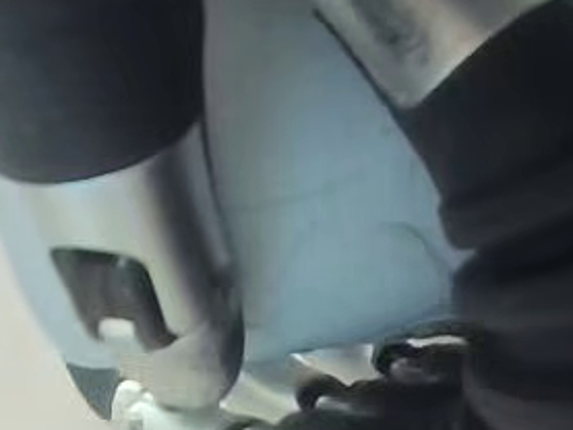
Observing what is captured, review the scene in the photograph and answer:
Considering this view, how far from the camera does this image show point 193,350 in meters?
0.081

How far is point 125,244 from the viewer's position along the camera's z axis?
0.234ft

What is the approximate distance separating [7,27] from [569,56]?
0.056m

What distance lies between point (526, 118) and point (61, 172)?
0.049 meters

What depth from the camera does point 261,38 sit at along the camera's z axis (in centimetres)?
9.2

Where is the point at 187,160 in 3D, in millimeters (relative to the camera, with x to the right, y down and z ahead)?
(-11, -6, 70)

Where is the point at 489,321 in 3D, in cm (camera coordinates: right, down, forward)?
(2.5, 1.3, 8.1)

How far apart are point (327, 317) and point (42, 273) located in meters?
0.044

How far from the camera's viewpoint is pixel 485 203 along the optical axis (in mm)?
69

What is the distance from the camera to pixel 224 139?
0.092 m

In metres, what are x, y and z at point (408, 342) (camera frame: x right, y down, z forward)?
(0.019, 0.020, 0.105)

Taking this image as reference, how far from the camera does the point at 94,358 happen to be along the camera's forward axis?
0.267 feet

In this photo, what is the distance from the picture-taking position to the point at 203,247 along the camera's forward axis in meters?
0.077

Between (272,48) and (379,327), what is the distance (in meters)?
0.047

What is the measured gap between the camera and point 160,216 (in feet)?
0.232

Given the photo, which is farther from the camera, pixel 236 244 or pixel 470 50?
pixel 236 244

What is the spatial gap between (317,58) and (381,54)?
0.057ft

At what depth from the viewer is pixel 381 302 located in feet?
0.332

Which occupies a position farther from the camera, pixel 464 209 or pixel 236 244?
pixel 236 244

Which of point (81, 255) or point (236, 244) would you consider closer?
point (81, 255)
